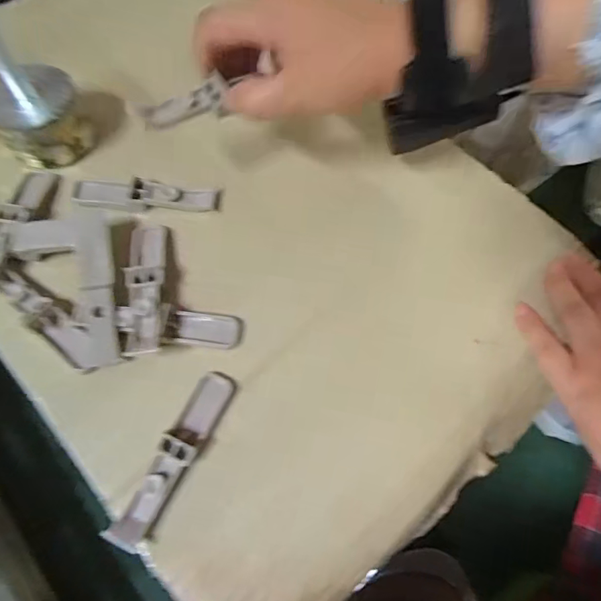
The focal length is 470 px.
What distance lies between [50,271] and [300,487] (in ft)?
0.698

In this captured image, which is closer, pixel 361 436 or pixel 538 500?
pixel 361 436

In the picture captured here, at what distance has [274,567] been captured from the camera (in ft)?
0.815

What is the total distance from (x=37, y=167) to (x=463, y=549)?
1.738ft

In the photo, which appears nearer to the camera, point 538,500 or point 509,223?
point 509,223

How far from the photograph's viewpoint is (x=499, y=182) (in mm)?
354

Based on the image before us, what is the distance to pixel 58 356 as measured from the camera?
0.288 metres

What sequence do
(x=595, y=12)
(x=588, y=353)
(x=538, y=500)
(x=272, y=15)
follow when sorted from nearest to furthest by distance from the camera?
(x=595, y=12) → (x=272, y=15) → (x=588, y=353) → (x=538, y=500)

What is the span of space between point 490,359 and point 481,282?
5.4 centimetres

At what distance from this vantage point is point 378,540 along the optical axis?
0.257m

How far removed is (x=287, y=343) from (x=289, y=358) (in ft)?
0.034

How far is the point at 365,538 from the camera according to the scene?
0.257 m

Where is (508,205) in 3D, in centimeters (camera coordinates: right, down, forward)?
(15.2, -6.9, 34.6)

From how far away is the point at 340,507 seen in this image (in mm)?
261

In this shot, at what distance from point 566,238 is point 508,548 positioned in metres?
0.339

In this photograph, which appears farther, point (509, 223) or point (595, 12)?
point (509, 223)

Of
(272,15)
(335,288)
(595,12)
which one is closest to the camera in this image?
(595,12)

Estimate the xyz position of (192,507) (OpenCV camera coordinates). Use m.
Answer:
(-0.058, 0.111, 0.255)

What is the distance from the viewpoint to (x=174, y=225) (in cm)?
33.6

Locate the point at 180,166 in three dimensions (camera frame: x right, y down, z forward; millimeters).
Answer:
(-91, -101, 356)

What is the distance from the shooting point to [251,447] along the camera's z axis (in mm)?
274

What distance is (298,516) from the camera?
257mm

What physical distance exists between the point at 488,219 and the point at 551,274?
0.057m
